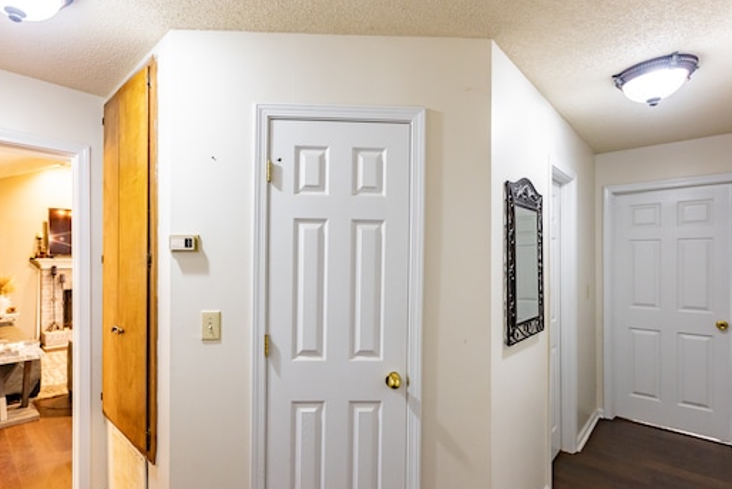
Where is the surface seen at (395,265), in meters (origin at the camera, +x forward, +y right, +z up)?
(1.59, 0.12, -0.09)

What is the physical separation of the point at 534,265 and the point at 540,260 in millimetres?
100

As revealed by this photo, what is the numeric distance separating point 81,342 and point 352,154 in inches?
73.1

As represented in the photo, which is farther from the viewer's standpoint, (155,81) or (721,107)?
(721,107)

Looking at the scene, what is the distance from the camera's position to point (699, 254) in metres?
3.23

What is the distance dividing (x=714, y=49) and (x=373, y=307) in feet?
6.33

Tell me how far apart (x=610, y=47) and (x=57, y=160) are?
2930mm

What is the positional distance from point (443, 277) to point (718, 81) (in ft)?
6.33

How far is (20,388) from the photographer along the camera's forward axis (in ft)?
10.6

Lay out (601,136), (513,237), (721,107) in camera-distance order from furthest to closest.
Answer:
(601,136) > (721,107) > (513,237)

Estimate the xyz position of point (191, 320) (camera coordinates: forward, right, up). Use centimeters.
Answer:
(150, -74, -32)

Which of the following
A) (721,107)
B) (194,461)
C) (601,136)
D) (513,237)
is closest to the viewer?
(194,461)

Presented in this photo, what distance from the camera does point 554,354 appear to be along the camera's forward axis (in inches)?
109

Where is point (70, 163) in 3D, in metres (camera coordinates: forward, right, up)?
(2.04, -1.71, 0.47)

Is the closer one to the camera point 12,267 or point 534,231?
point 534,231

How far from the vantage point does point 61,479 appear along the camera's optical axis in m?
2.21

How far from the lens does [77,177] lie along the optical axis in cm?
199

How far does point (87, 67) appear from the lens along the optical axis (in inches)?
70.9

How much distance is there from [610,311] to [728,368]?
2.71 feet

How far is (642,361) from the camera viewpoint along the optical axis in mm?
3418

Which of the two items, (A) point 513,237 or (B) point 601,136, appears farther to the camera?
(B) point 601,136

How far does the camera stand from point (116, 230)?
74.4 inches

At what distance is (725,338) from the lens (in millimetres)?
3098
